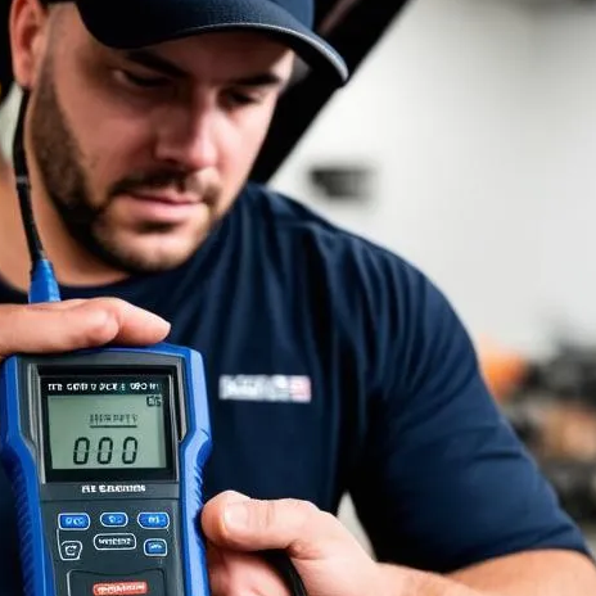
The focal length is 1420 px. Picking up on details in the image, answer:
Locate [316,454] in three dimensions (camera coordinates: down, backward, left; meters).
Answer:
(0.15, -1.34, -0.02)

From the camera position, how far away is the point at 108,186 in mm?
1256

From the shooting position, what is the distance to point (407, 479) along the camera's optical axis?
1.33 metres

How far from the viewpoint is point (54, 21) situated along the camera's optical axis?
129cm

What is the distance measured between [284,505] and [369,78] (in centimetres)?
550

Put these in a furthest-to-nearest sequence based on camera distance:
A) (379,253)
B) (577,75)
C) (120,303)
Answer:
1. (577,75)
2. (379,253)
3. (120,303)

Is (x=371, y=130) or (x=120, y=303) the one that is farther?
(x=371, y=130)

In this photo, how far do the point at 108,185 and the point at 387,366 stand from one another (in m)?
0.32

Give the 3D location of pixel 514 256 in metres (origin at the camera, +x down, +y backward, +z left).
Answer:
(-0.23, -8.19, -1.23)

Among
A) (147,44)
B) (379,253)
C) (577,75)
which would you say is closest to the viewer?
(147,44)

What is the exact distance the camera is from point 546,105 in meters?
8.29

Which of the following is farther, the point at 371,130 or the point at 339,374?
the point at 371,130

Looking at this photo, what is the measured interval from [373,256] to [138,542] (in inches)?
25.0

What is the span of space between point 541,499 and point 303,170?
4600 millimetres

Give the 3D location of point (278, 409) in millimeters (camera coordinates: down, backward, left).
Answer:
(104, -1330, 19)

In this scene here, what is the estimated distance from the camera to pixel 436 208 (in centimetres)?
708

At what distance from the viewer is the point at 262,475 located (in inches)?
51.6

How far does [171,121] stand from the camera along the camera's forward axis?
4.02 ft

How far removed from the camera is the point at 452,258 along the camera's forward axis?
7316 millimetres

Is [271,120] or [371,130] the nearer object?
[271,120]

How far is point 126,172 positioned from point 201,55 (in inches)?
4.9

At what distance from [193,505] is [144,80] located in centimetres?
46

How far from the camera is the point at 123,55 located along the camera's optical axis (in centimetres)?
122
